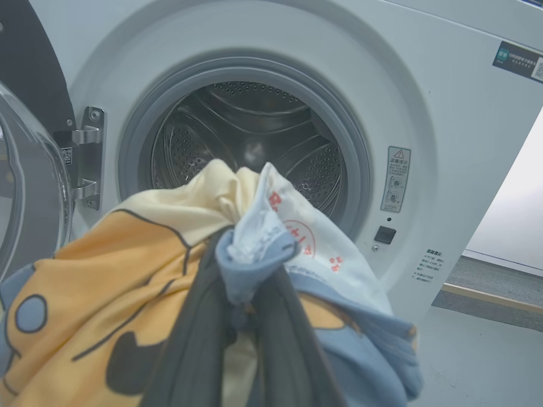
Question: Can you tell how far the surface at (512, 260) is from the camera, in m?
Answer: The depth is 1.474 metres.

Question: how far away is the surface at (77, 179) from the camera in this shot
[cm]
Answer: Estimated at 33.5 centimetres.

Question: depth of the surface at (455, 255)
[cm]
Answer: Roughly 37.4 centimetres.

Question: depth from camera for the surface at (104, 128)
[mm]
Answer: Close to 333 millimetres.

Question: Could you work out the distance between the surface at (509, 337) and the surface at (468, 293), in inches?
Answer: My estimate is 8.5 inches.

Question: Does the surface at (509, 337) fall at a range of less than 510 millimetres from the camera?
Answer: no

